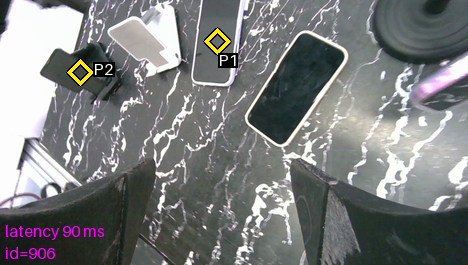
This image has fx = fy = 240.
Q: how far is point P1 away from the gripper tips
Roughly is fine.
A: roughly 28cm
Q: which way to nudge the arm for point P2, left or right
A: left
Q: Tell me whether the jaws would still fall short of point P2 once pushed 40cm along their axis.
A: no
